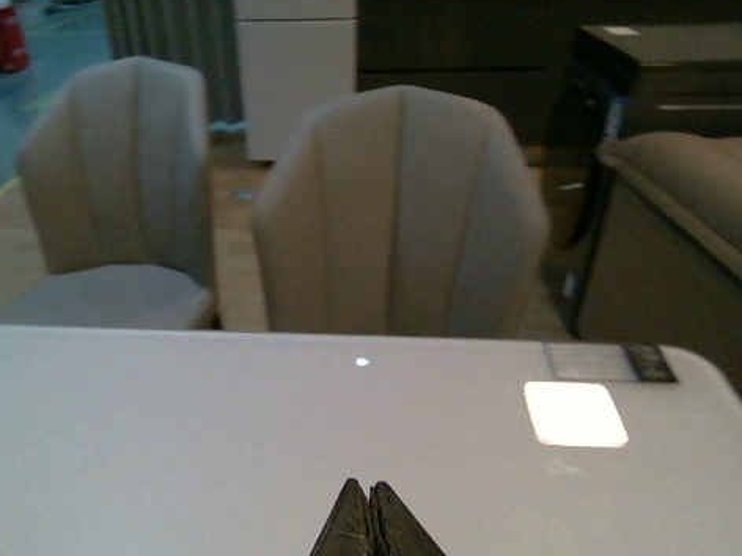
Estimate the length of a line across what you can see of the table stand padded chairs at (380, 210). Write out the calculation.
Real size ≈ 42.9 cm
Opposite edges: (253, 209), (546, 213)
Size in pixels = √((546 - 253)² + (213 - 209)²) = 293 px
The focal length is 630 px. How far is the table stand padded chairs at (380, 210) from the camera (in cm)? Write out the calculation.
Depth = focal length × real size / size in pixels = 630 × 42.9 / 293 = 92.2 cm
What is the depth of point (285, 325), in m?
0.994
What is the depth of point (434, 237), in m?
0.990
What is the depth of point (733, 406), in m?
0.677
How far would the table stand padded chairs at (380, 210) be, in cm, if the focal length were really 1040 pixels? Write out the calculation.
Depth = focal length × real size / size in pixels = 1040 × 42.9 / 293 = 152.3 cm
